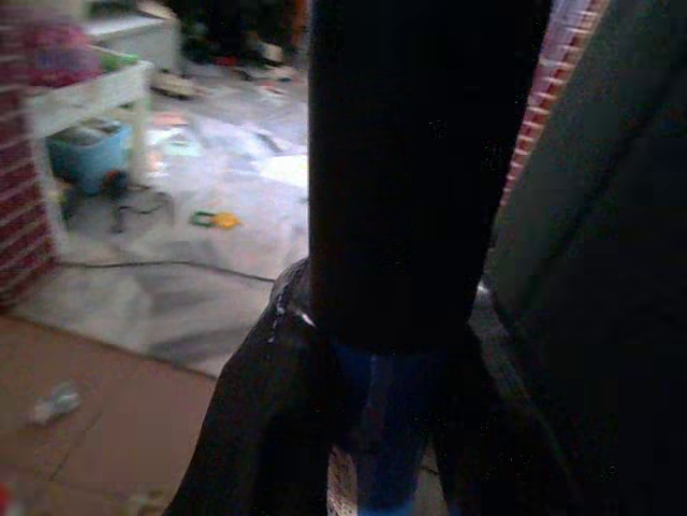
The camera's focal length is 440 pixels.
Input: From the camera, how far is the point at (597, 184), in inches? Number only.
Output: 23.0
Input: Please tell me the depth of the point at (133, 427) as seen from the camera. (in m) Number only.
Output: 0.808
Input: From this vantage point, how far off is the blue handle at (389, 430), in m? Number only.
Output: 0.074
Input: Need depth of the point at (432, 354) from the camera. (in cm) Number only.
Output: 6.6
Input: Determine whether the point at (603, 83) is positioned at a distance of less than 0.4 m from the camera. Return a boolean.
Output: false
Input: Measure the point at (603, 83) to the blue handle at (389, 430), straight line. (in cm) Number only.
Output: 59.2
